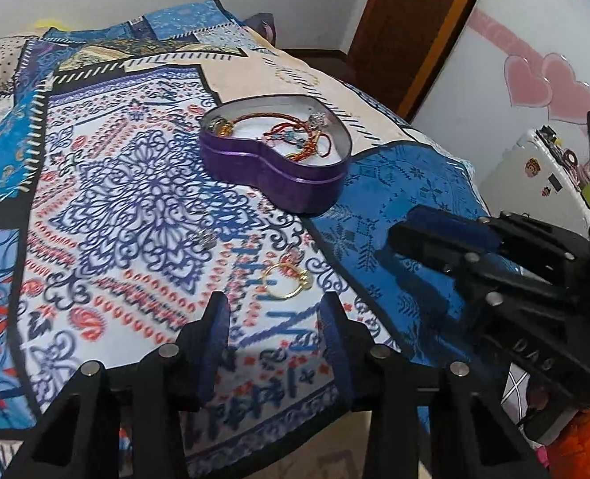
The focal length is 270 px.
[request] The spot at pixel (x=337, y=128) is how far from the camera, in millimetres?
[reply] 178
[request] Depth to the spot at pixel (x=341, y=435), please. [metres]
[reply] 0.096
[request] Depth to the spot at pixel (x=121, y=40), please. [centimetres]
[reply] 22.0
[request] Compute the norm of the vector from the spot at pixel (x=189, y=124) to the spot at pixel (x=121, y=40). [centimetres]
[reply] 20.3
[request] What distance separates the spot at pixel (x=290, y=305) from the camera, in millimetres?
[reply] 134
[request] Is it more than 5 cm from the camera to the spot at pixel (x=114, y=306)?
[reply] yes
